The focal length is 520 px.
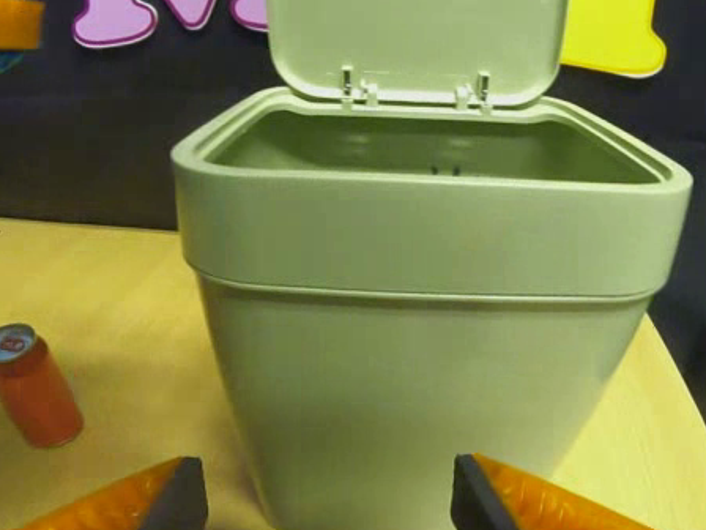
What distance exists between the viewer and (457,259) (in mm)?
165

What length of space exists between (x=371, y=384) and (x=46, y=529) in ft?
0.458

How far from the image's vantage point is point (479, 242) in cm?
16.1

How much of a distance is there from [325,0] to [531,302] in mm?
244

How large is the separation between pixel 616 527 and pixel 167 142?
63.4 centimetres

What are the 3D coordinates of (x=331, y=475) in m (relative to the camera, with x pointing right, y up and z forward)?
(-0.010, -0.125, 0.243)

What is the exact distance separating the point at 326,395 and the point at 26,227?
0.808 meters

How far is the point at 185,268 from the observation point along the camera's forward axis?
2.148ft

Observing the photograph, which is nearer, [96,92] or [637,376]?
[637,376]

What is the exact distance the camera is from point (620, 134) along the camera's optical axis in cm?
21.4

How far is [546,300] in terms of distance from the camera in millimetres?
171

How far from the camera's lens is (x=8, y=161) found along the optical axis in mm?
639

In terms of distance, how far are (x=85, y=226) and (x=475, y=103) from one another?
702 mm

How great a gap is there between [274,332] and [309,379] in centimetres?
3.0

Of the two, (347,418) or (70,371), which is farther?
(70,371)

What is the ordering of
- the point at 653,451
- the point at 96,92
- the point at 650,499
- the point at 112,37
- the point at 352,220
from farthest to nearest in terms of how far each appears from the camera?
1. the point at 96,92
2. the point at 112,37
3. the point at 653,451
4. the point at 650,499
5. the point at 352,220

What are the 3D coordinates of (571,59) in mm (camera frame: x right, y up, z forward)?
(229, 239, 449)

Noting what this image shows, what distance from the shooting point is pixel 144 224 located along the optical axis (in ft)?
2.364

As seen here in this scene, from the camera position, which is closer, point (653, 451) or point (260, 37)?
point (653, 451)

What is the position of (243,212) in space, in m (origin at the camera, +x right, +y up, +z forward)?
(-0.036, 0.020, 0.163)

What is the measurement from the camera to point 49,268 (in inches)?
25.16

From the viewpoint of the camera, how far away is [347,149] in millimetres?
346

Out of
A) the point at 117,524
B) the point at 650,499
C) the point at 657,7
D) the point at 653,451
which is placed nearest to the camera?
the point at 117,524
